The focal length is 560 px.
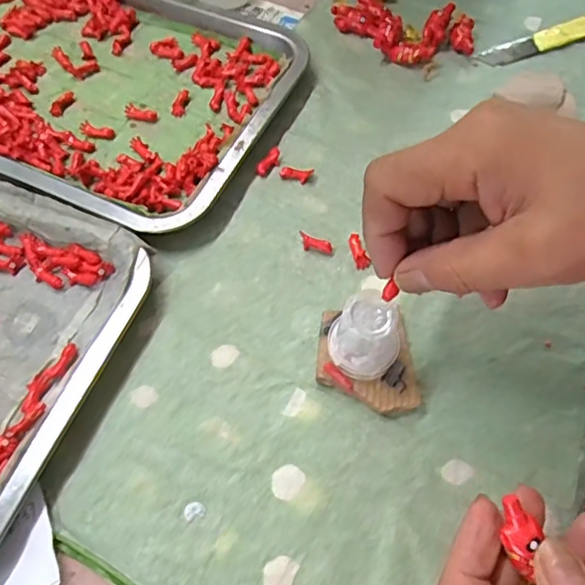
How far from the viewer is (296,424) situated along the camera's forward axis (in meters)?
0.30

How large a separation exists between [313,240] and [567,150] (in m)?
0.17

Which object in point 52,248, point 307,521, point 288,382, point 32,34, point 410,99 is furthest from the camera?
point 32,34

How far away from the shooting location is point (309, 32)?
17.79 inches

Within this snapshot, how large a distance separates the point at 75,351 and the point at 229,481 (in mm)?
117

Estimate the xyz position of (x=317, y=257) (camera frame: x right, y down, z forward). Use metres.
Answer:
(0.016, -0.022, 0.355)

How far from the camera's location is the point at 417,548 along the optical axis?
0.27 meters

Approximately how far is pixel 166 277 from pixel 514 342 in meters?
0.21

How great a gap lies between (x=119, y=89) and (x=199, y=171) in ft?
0.38

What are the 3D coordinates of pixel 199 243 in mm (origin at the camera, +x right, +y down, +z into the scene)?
(-59, -31, 359)

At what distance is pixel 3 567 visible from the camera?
269 millimetres

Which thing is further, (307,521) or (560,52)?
(560,52)

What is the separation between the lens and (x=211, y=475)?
29.0 cm

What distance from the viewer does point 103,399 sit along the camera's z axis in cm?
31.0

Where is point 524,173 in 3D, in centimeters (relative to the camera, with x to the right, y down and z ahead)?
(8.7, -4.5, 21.0)

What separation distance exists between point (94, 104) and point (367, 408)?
0.30 m

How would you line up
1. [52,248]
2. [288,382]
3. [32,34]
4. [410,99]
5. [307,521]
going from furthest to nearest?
[32,34]
[410,99]
[52,248]
[288,382]
[307,521]

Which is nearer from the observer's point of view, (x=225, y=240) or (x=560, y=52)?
(x=225, y=240)

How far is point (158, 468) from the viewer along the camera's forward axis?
292mm

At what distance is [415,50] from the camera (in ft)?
1.40

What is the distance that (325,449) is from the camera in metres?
0.30

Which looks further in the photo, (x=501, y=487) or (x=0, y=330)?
(x=0, y=330)

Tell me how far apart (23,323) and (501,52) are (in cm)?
39.7
